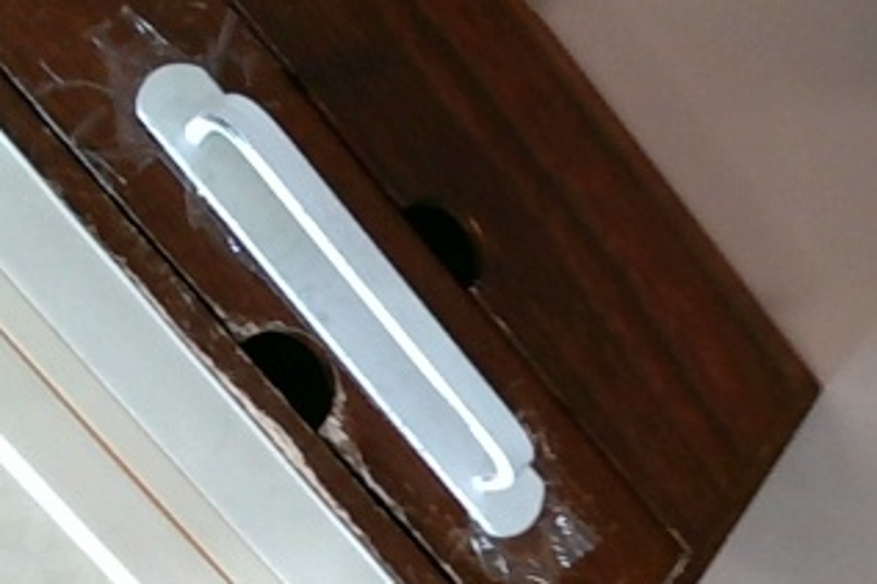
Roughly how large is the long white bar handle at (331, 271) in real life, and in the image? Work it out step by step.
Actual size ≈ 20.9 cm
Edges: (160, 67), (537, 516)
Size in pixels = √((537 − 160)² + (516 − 67)²) = 586 px
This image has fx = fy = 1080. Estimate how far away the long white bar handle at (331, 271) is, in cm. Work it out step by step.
Depth = focal length × actual size ÷ size in pixels = 1080 × 20.9 ÷ 586 = 38.5 cm
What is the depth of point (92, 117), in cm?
35.2
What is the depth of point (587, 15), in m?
0.449
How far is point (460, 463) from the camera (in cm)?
38.6
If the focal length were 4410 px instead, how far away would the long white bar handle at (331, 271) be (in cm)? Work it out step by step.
Depth = focal length × actual size ÷ size in pixels = 4410 × 20.9 ÷ 586 = 157.3 cm
